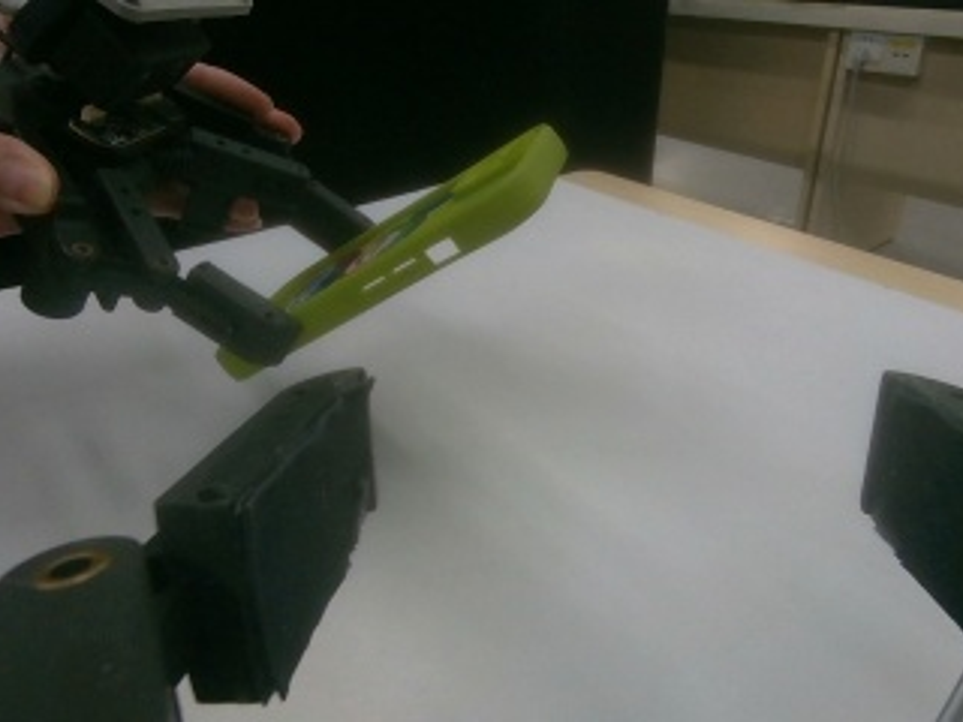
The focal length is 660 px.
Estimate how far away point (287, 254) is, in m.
0.492
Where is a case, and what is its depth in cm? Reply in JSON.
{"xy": [422, 227], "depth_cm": 22.3}
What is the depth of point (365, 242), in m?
0.288
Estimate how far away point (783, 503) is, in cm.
26.9
